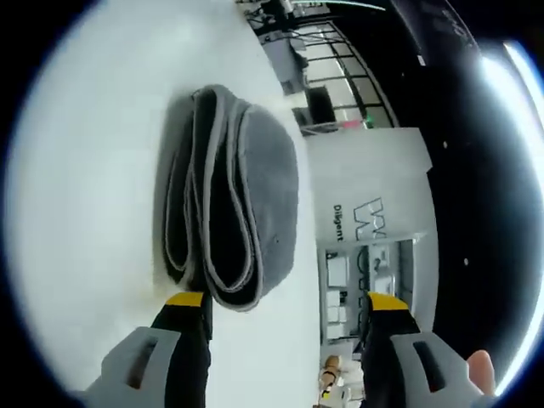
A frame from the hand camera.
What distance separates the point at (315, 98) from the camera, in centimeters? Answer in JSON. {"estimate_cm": 275.7}
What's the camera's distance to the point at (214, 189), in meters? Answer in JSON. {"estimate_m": 0.109}
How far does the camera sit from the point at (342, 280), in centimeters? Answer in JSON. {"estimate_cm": 207.3}
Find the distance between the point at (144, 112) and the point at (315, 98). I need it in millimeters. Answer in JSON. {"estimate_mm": 3419}
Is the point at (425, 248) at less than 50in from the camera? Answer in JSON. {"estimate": false}
